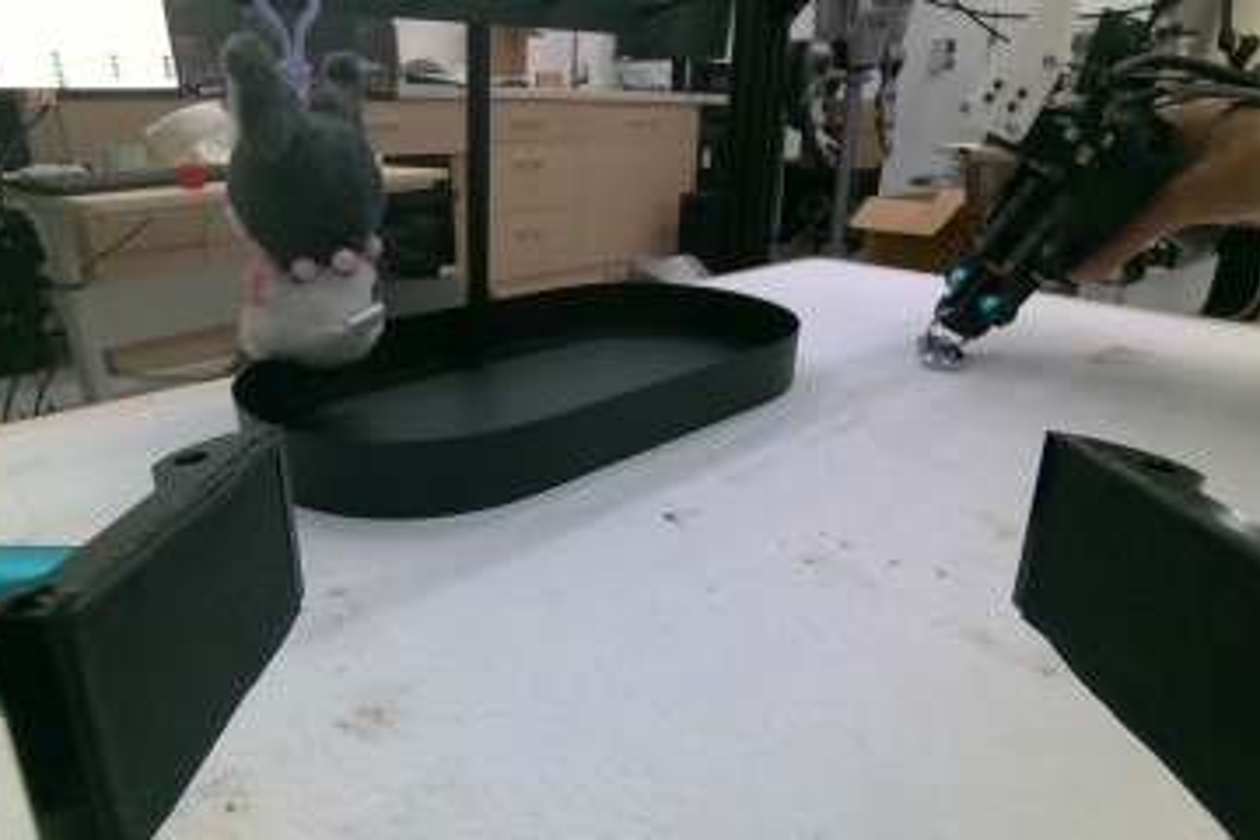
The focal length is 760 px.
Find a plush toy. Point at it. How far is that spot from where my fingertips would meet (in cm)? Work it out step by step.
Where the fingertips would meet: at (651, 462), depth ≈ 11.2 cm
Plush toy: at (306, 190), depth ≈ 28.8 cm
Ahead = object depth - fingertip depth = 28.8 - 11.2 = 17.6 cm
Right of the fingertips ≈ -11.5 cm
Down from the fingertips ≈ -9.3 cm
Total distance = √(ahead² + right² + down²) = √(17.6² + (-11.5)² + (-9.3)²) = 23.0 cm
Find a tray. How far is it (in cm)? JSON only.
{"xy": [512, 393], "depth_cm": 37.7}
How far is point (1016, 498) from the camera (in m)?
0.28
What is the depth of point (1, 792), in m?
0.15
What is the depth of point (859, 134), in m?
3.57
